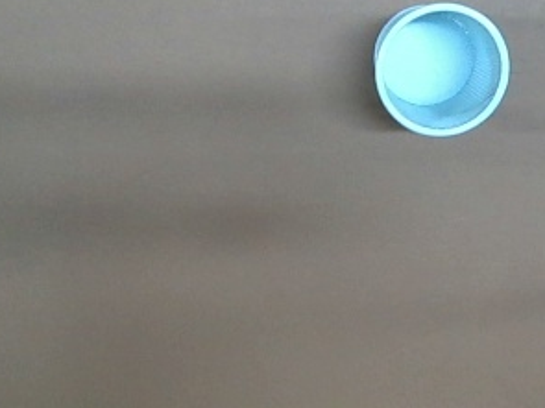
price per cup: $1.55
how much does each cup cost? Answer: each cup costs $1.55.
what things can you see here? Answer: a round mesh cup on a flat surface
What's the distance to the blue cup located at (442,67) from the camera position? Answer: 556mm
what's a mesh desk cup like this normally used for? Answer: holding pens and pencils
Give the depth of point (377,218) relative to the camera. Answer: 605mm
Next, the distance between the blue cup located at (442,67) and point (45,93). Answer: 327mm
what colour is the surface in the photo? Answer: greyish brown
